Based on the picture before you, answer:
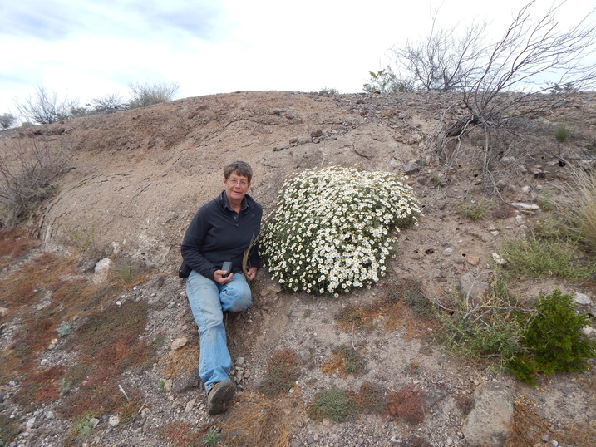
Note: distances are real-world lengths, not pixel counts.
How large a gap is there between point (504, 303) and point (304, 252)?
189 cm

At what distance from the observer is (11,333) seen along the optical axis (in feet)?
12.3

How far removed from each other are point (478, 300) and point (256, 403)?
2.12 metres

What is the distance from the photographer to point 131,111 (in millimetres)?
8338

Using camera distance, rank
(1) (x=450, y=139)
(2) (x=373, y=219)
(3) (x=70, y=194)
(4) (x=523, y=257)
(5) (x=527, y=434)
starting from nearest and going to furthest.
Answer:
(5) (x=527, y=434) < (4) (x=523, y=257) < (2) (x=373, y=219) < (1) (x=450, y=139) < (3) (x=70, y=194)

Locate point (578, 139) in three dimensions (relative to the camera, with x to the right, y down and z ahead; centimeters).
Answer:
(384, -116, 451)

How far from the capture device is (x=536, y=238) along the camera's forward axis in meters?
3.44

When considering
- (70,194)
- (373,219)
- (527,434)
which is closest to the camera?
(527,434)

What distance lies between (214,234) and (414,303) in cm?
210

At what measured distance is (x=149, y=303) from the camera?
397 cm

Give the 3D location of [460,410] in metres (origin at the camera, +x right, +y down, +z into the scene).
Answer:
(1.14, 1.31, 2.30)

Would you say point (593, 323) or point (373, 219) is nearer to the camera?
point (593, 323)

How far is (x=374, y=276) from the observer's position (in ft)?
10.9

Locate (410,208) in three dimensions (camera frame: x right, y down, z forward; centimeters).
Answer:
(135, -18, 396)

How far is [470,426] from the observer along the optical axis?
214 centimetres

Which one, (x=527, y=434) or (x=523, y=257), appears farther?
(x=523, y=257)

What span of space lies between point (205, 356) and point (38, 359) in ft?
6.47

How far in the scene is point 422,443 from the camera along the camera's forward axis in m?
2.16

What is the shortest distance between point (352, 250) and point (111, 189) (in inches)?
196

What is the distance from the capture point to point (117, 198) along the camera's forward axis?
5857mm

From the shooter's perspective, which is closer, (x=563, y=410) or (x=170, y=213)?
(x=563, y=410)

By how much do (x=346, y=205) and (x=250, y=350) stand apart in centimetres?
184

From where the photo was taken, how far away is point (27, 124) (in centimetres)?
1112
